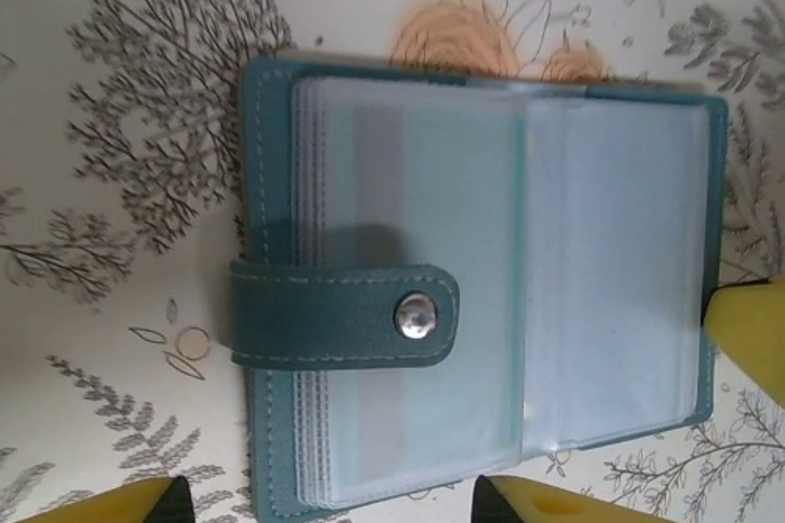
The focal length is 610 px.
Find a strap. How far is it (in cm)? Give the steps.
Location: (316, 317)
Edges: (230, 313), (456, 321)
Span in pixels = sqrt((456 - 230)**2 + (321 - 313)**2) = 226 px
Real span ~ 4.8 cm
Depth = focal length * real span / span in pixels = 610 * 4.8 / 226 = 13.0 cm
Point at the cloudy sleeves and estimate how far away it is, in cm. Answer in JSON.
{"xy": [598, 266], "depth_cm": 16.9}
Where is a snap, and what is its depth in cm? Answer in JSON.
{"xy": [413, 313], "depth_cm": 12.7}
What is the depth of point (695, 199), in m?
0.185
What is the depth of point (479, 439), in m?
0.155
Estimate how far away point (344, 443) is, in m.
0.137
